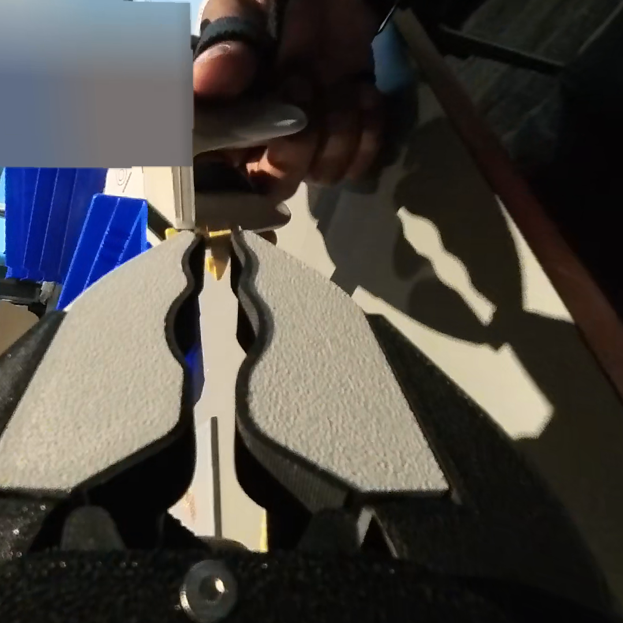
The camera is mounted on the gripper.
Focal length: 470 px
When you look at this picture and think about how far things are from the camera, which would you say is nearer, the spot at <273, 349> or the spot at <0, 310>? the spot at <273, 349>
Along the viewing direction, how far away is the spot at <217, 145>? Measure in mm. 149 millimeters
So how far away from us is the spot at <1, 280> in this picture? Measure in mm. 2687 millimeters
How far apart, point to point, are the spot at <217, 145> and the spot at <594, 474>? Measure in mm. 148 millimeters
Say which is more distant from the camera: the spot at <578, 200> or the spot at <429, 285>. the spot at <578, 200>
